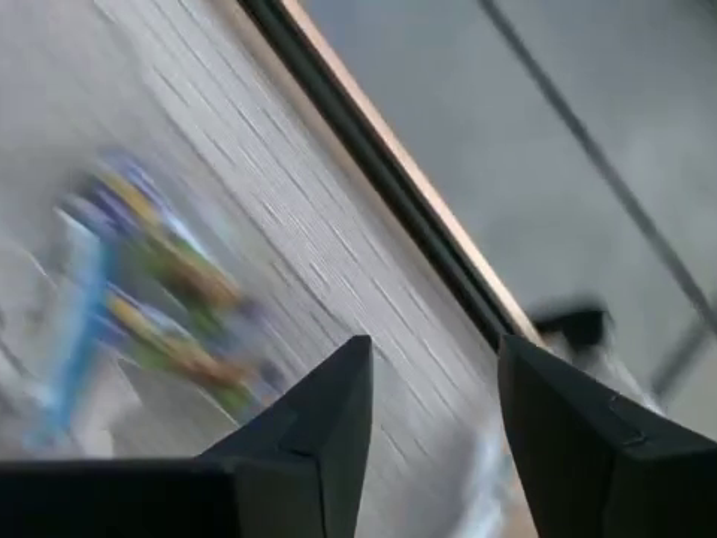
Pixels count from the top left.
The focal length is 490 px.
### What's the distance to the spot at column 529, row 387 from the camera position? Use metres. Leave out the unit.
0.08

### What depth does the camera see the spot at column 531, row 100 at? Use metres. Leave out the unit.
1.63

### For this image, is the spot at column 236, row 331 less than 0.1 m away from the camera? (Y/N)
N

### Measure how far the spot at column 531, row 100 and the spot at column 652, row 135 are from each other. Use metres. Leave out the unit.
0.57

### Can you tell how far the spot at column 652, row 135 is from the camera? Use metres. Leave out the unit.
1.79

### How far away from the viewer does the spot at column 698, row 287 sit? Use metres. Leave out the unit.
1.66

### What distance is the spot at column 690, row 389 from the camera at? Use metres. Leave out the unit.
1.53

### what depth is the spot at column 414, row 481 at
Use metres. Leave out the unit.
0.32

